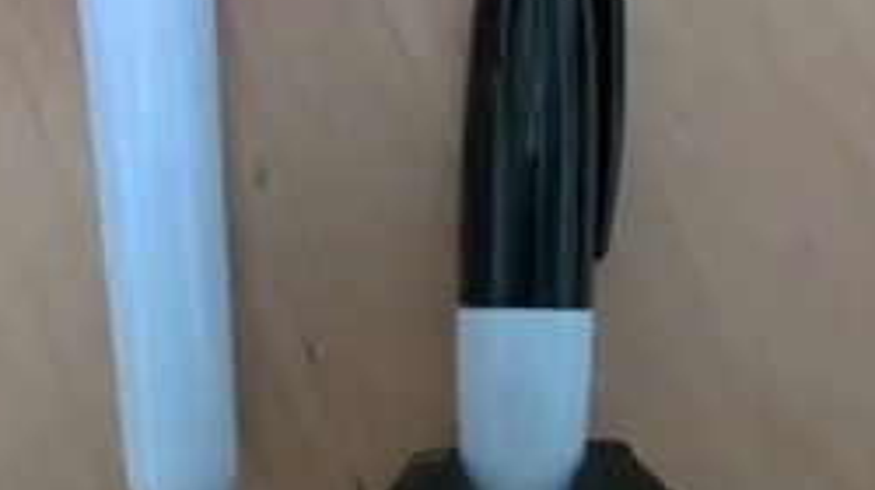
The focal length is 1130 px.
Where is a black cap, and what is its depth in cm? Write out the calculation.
Location: (544, 106)
Opposite edges: (471, 93), (622, 97)
Apparent size = sqrt((622 - 471)**2 + (97 - 93)**2) = 151 px
Real size ~ 1.1 cm
Depth = focal length * real size / apparent size = 1130 * 1.1 / 151 = 8.2 cm
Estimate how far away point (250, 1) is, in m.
0.086
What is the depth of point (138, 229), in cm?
8.1
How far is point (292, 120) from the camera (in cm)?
8.6
